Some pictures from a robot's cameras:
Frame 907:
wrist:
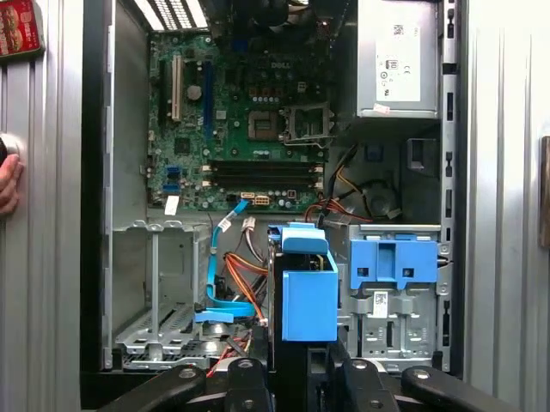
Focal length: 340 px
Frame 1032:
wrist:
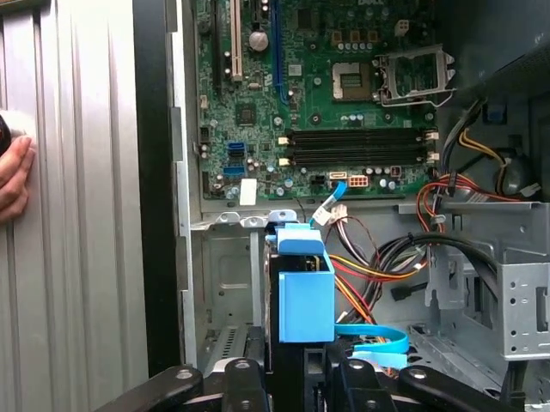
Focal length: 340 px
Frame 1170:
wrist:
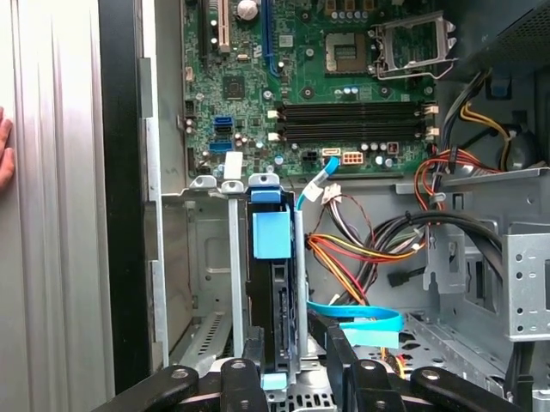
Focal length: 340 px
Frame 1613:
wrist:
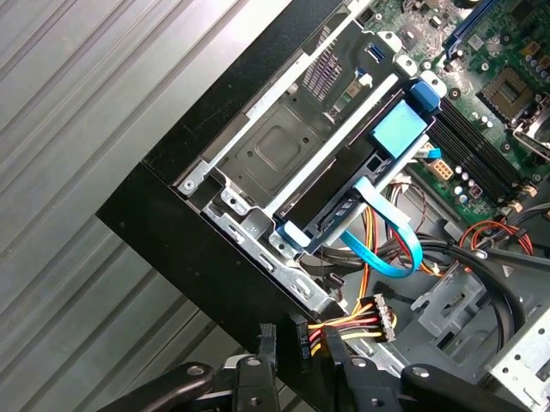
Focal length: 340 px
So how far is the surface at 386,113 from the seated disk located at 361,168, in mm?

34 mm

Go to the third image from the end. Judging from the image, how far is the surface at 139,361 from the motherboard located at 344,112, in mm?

344 mm

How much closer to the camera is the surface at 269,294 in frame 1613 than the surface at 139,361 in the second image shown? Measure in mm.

196 mm

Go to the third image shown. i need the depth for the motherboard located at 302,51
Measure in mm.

327 mm

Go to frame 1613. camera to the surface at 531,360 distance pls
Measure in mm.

191 mm

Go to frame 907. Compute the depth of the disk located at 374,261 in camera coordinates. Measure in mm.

314 mm

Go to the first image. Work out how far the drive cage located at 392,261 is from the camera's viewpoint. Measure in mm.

319 mm

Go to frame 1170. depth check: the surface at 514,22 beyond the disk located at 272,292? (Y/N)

Y

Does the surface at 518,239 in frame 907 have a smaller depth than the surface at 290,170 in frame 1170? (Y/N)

N

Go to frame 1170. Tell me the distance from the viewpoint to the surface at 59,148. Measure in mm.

344 mm

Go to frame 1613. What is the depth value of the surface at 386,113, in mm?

192 mm

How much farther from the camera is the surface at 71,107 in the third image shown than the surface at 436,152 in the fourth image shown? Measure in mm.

57 mm

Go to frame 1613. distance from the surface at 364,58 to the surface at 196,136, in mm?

119 mm

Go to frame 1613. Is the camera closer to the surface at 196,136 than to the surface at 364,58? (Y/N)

Y

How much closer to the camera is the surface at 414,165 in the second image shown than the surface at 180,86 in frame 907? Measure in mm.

103 mm

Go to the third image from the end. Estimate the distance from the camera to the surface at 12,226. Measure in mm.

365 mm

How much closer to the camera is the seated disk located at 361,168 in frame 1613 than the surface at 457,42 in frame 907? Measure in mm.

126 mm

